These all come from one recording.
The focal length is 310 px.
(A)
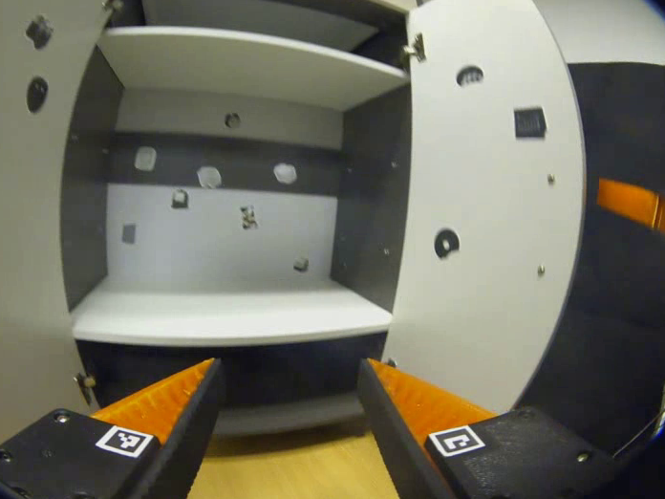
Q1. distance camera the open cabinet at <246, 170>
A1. 56.9 centimetres

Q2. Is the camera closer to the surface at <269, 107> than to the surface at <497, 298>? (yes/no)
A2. No

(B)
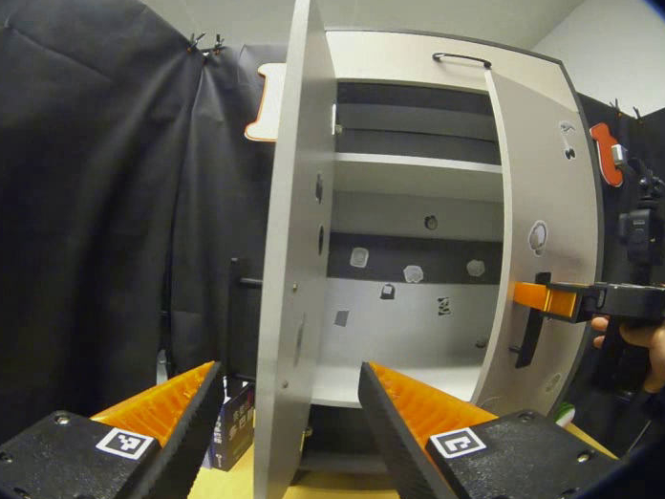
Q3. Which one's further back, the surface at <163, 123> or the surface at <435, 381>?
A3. The surface at <163, 123>

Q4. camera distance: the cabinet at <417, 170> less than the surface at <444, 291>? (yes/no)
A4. Yes

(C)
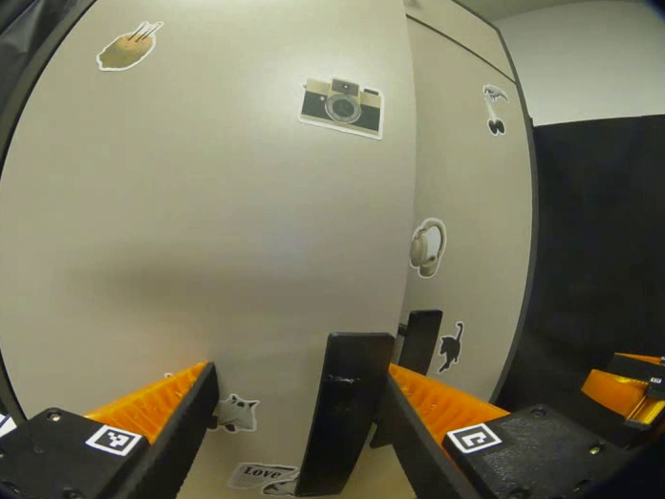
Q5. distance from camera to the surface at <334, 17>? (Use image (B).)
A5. 151.1 centimetres

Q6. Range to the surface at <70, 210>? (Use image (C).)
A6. 10.7 centimetres

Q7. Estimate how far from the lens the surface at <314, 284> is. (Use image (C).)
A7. 14.8 centimetres

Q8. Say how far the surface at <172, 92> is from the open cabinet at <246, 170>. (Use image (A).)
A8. 24.7 centimetres

